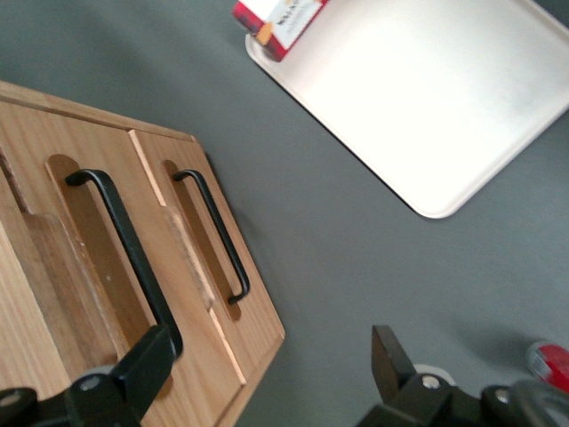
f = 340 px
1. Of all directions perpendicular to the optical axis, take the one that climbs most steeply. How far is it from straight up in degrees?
74°
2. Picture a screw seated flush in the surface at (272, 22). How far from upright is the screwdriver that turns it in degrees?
86°
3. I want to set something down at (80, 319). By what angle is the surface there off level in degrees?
88°
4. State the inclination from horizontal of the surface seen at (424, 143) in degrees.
0°
